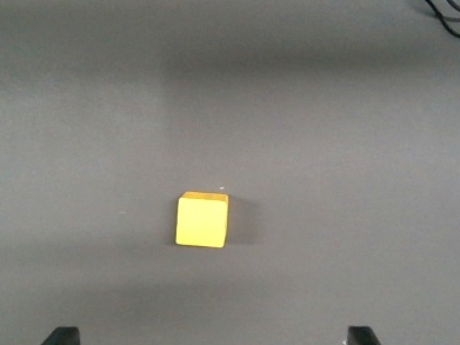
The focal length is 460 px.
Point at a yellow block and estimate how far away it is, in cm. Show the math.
Location: (201, 212)
Opposite edges: (200, 245), (204, 193)
Apparent size = sqrt((204 - 200)^2 + (245 - 193)^2) = 52 px
True size ≈ 5.4 cm
Depth = focal length * true size / apparent size = 460 * 5.4 / 52 = 47.8 cm
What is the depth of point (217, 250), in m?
0.53
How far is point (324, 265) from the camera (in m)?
0.53
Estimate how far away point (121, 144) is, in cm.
52.4
